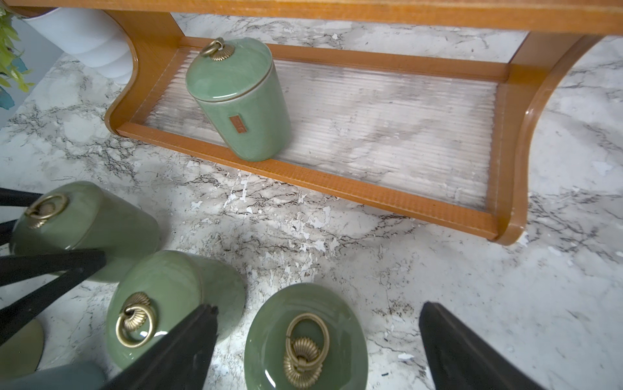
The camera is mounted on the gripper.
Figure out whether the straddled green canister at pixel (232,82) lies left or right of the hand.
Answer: Left.
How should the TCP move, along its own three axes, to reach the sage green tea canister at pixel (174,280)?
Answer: 4.0 in to the left, then 1.2 in down, then 1.9 in forward.
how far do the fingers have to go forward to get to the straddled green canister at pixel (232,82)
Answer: About 5.2 in.
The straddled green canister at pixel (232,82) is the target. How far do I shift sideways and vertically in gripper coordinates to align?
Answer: 2.8 in to the left, then 3.3 in up.
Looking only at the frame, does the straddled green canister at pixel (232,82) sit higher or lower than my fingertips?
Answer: Higher.
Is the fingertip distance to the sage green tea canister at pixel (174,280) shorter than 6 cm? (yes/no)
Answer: No.
